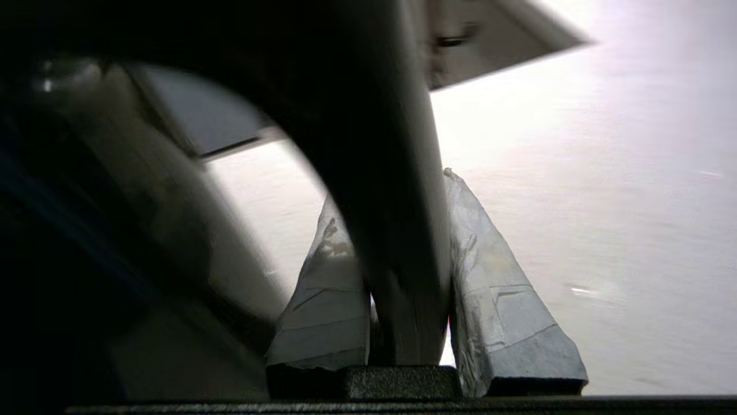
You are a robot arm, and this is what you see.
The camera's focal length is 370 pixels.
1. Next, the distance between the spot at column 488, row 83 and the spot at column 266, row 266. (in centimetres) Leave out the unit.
33.9
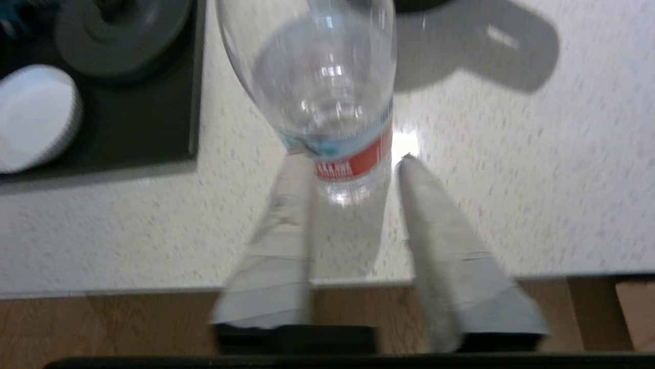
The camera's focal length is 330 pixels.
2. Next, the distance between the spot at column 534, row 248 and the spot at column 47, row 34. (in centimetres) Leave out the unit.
47.3
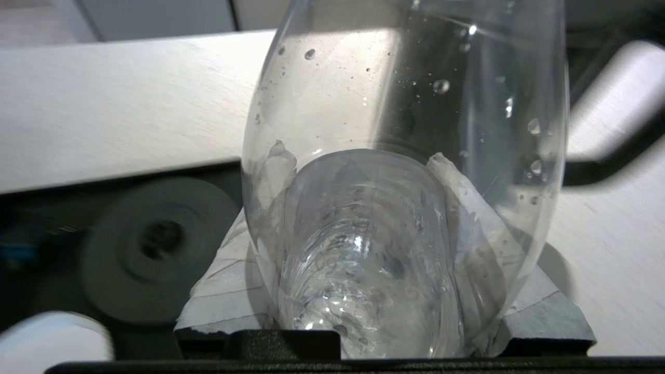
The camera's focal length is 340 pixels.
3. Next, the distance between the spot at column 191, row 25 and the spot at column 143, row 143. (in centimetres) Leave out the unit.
135.2
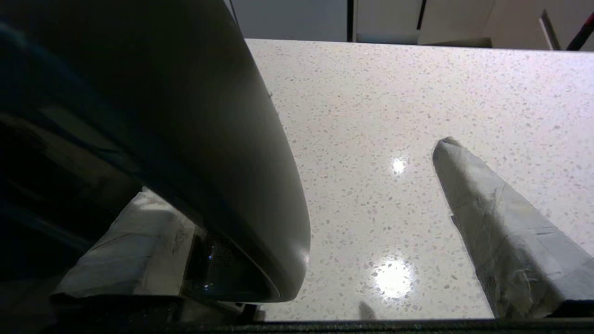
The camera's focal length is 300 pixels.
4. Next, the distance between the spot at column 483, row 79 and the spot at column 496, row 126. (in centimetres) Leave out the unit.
7.0
